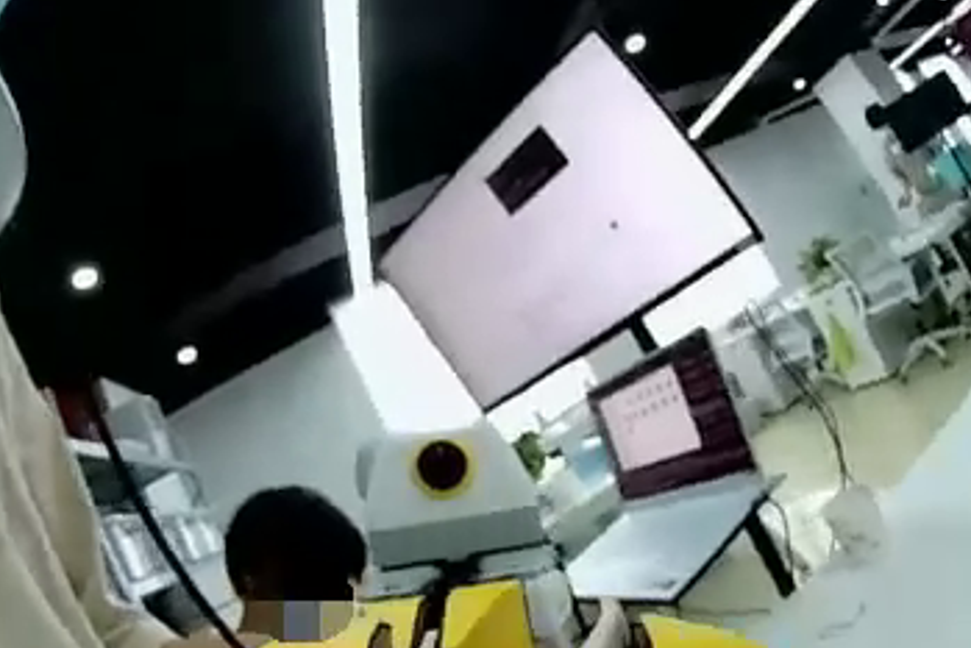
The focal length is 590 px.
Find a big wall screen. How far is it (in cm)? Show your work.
Position in the image: (555, 215)
Edge pixels: (488, 137), (624, 324)
Span in the image = sqrt((624 - 488)^2 + (324 - 137)^2) = 231 px
Actual span: about 34.2 cm
Distance from the camera = focal length * actual span / span in the image = 590 * 34.2 / 231 = 87.4 cm
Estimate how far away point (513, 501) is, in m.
0.246
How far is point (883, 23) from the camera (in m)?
4.363
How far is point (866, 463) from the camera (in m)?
2.454
